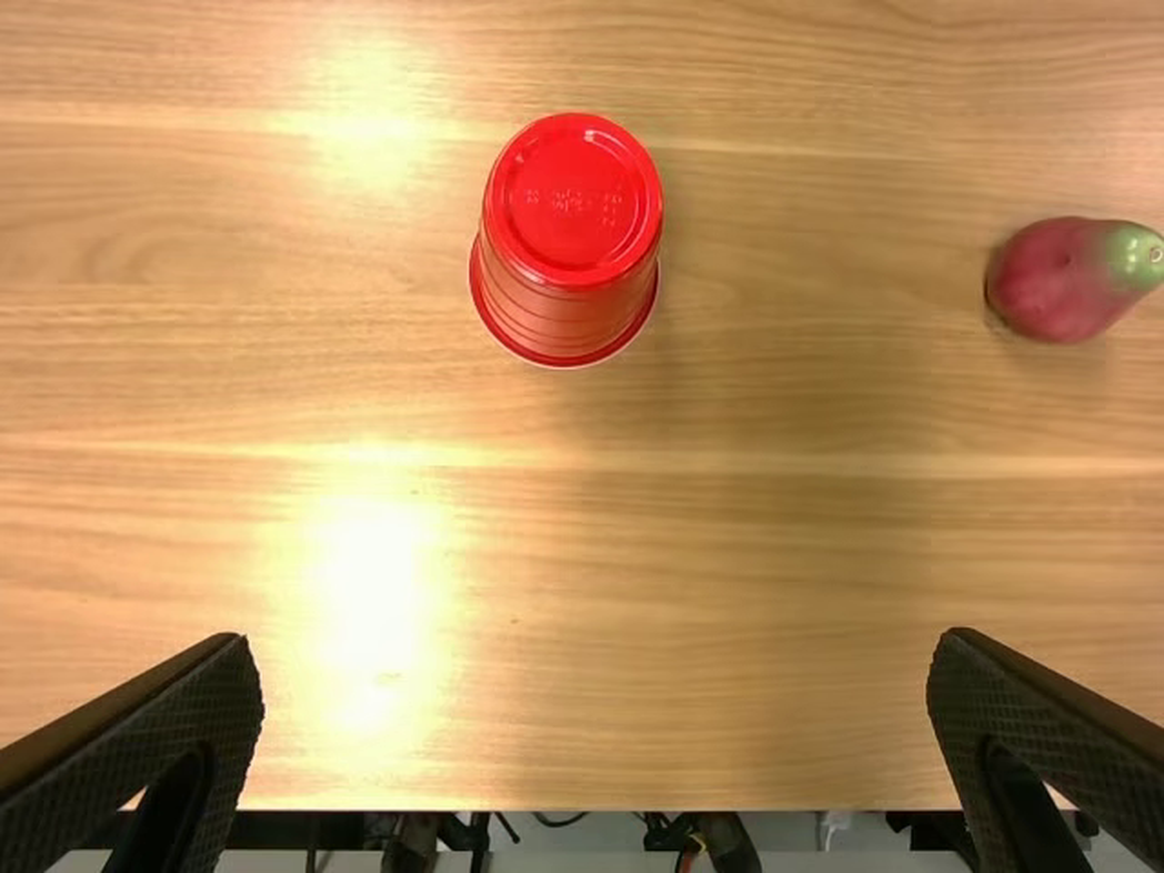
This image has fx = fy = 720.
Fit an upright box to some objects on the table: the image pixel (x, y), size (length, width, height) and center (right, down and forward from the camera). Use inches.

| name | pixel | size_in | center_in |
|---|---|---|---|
| red plastic cup | [564, 270] | [3.0, 2.9, 4.4] | [-0.1, -2.8, 11.9] |

